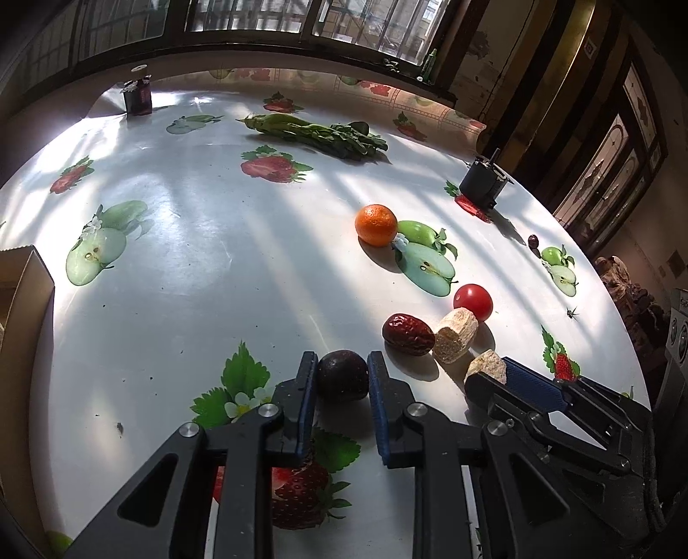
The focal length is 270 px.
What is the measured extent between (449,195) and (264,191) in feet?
0.809

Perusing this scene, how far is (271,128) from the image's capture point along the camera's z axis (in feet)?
0.938

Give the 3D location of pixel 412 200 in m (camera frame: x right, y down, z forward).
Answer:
(0.078, -0.101, 0.280)

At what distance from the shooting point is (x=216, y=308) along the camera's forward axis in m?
0.138

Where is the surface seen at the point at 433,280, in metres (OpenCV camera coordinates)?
(0.072, -0.007, 0.204)

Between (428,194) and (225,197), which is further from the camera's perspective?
(428,194)

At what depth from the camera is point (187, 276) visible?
14.4 centimetres

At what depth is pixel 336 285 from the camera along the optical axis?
17.3cm

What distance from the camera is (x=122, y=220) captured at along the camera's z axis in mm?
152

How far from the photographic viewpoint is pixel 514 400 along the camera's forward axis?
0.348 ft

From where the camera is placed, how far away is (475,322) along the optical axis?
0.507ft

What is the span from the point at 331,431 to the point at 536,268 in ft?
1.094

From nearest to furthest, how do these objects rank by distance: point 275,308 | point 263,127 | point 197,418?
1. point 197,418
2. point 275,308
3. point 263,127

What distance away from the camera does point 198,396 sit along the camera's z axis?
0.107m

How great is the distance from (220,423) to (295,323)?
0.069 metres

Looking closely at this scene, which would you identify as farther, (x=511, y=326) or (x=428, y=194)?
(x=428, y=194)

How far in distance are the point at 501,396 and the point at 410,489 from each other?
68 mm

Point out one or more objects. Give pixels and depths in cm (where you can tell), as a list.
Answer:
- dark plum [342, 375]: 11.2 cm
- red tomato [473, 301]: 16.9 cm
- dark jar [139, 99]
- tan cut chunk [454, 334]: 14.4 cm
- small dark fruit [533, 241]: 31.0 cm
- black holder [483, 183]: 31.6 cm
